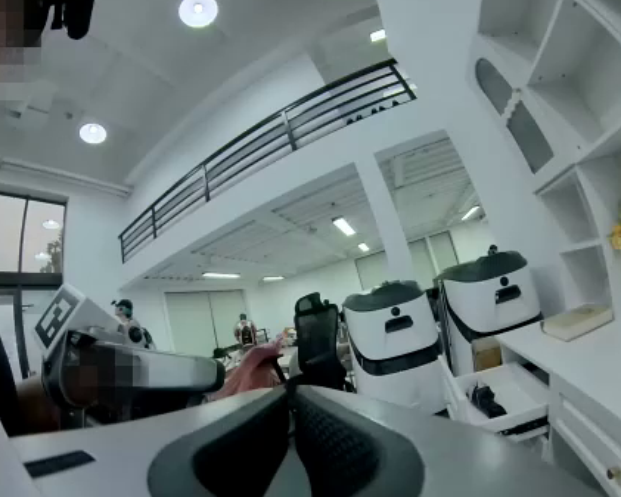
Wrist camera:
How far is the point at [245, 251] located from the point at [269, 188] (feet)? Round it. Tell me briefly.
Answer: Just about 7ft.
How far is the point at [446, 252] located from the point at [348, 269] (feet)? Round it. Tell me briefly.
Answer: Just about 9ft.
How far is the point at [235, 161] located from the point at [247, 179] (feet)? Round it. Tell me briefly.
Answer: Just about 2ft.
What's the distance from my viewpoint to the point at [247, 179] (feet)? Round it. Answer in a sentence.
Answer: That's 9ft.
what is distance of the point at [224, 223] to the camera
Report lengths in feet. Round it. Tell me briefly.
Answer: 9ft.
